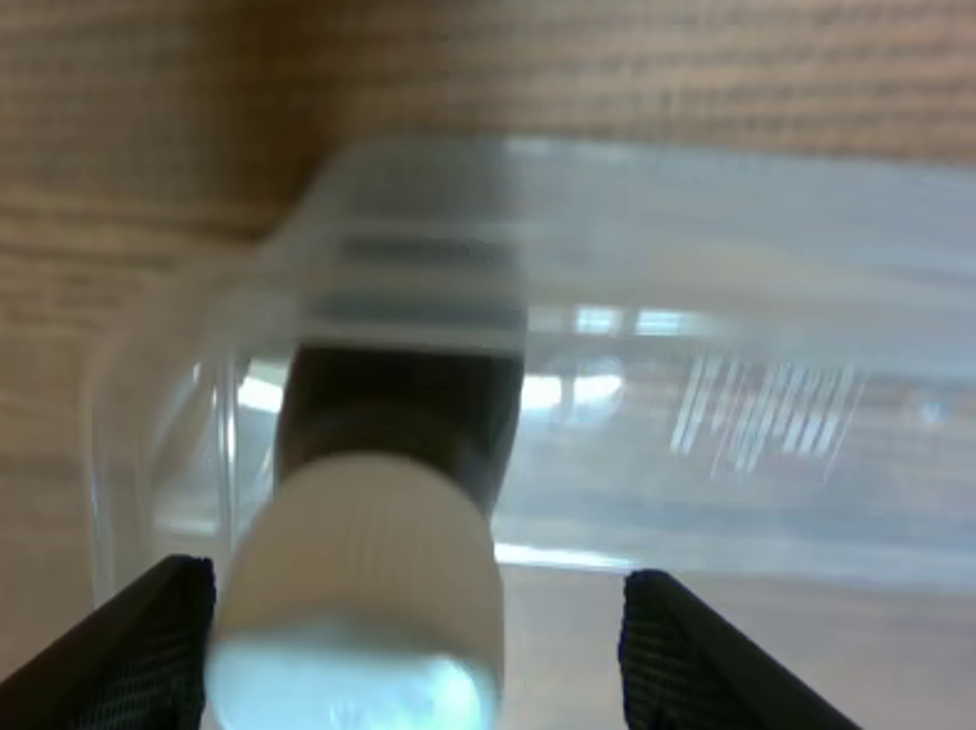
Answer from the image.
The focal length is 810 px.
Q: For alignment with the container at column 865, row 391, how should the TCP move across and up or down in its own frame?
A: Move the gripper 0.109 m to the right and 0.029 m down.
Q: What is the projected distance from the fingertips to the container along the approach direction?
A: About 0.095 m.
